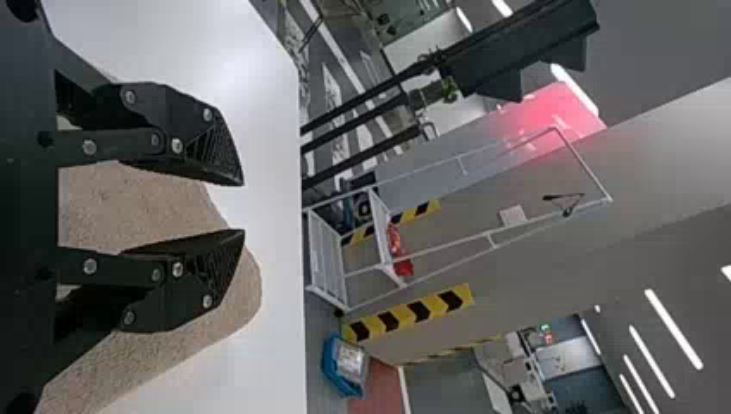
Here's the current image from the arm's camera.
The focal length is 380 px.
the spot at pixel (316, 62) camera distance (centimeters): 417
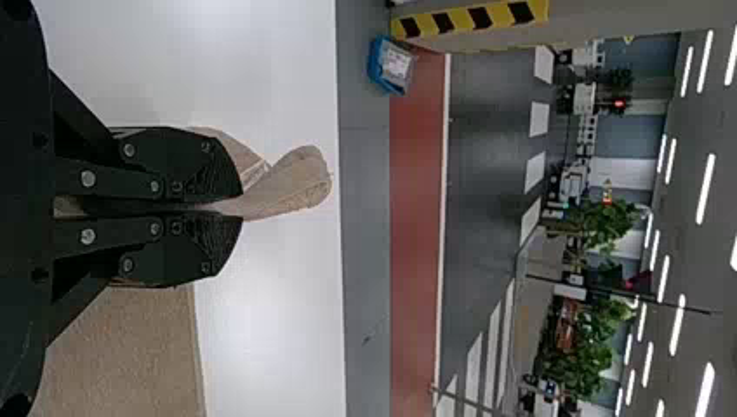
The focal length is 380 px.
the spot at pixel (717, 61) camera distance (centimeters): 729
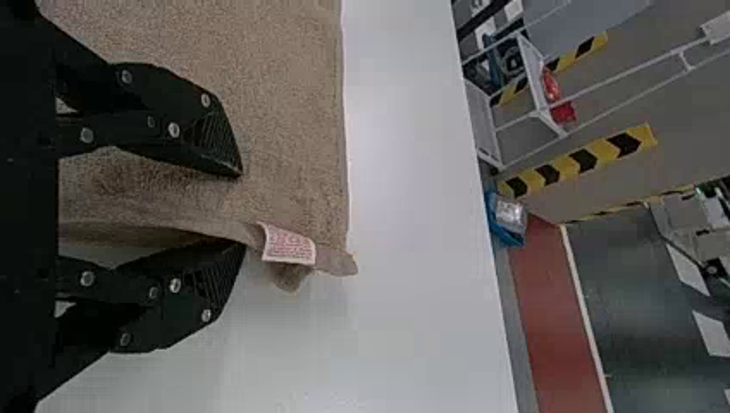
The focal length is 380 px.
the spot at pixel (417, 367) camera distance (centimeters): 26
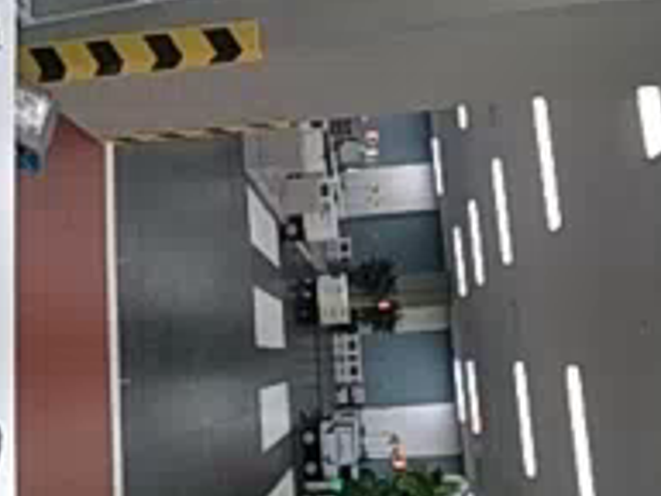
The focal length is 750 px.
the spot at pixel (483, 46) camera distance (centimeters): 244
